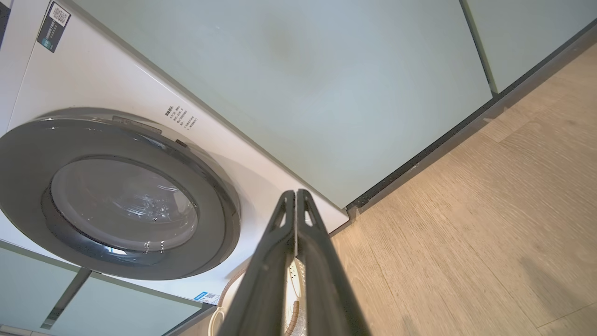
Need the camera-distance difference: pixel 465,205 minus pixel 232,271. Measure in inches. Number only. -8.5
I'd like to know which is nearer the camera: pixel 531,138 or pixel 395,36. pixel 395,36
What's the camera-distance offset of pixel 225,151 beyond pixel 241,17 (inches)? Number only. 4.8
